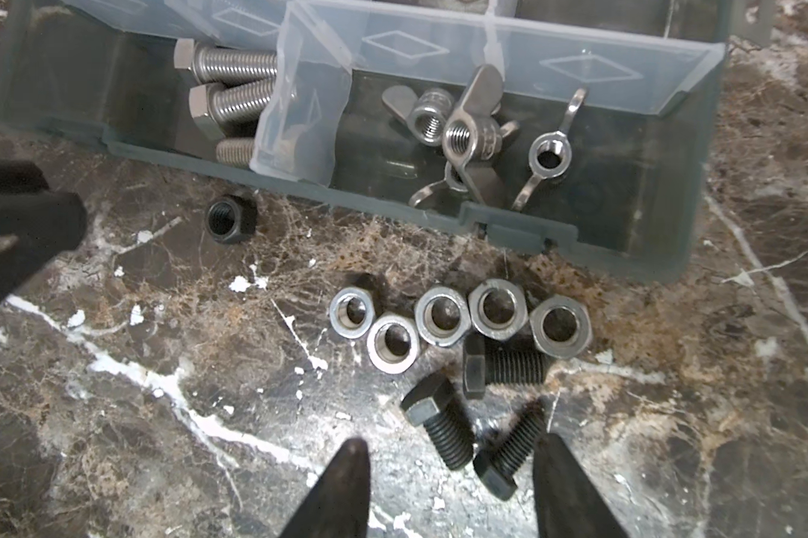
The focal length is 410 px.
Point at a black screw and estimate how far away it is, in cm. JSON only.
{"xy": [431, 409], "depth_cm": 16.1}
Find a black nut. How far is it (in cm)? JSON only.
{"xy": [230, 216], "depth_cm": 20.8}
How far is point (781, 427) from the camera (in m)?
0.16
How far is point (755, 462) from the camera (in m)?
0.16
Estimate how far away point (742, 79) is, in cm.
17.2
